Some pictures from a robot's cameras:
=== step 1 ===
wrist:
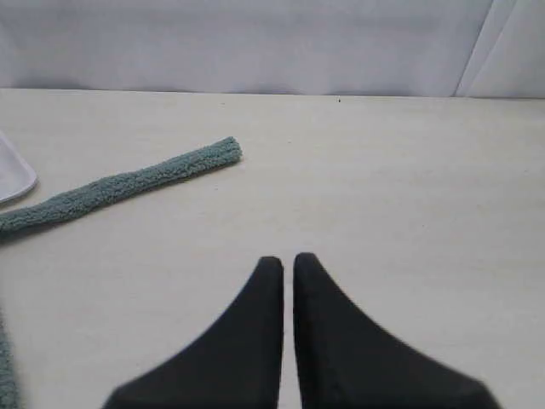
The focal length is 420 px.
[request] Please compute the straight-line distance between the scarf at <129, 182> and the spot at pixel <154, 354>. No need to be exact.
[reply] 0.20 m
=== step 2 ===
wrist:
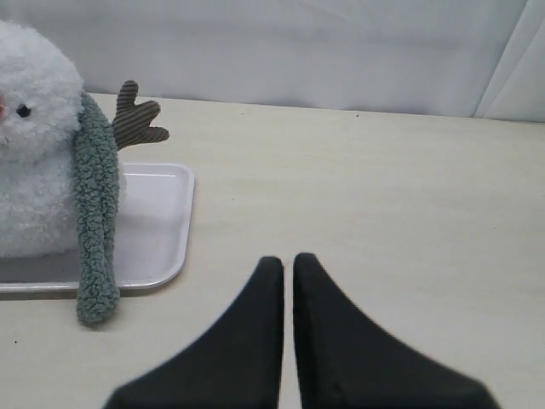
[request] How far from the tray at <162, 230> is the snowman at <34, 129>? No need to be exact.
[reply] 0.16 m
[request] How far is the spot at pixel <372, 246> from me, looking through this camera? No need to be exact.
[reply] 0.42 m
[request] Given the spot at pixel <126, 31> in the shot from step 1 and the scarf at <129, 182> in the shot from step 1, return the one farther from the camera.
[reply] the spot at pixel <126, 31> in the shot from step 1
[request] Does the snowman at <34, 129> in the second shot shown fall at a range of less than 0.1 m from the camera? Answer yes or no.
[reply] no
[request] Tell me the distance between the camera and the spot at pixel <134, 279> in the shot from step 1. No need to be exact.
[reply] 0.35 m
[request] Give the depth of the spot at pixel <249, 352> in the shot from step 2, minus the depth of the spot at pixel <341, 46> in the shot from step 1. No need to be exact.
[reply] -0.60 m
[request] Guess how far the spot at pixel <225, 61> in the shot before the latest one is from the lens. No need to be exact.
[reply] 0.67 m
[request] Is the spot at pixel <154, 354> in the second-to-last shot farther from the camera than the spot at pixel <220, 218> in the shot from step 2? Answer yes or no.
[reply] no
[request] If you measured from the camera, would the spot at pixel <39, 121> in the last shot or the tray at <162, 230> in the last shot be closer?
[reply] the spot at pixel <39, 121> in the last shot
